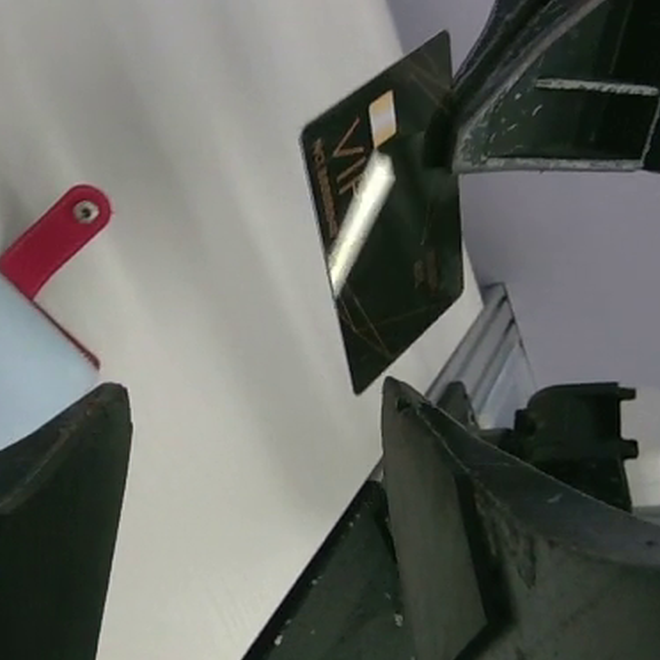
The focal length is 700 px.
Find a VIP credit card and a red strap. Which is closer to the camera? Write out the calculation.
VIP credit card: pixel (407, 274), depth ≈ 18.5 cm
Red strap: pixel (80, 215), depth ≈ 29.0 cm
Depths: 18.5 < 29.0
Answer: VIP credit card
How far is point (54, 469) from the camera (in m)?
0.096
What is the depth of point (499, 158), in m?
0.185
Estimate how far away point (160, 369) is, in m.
0.345
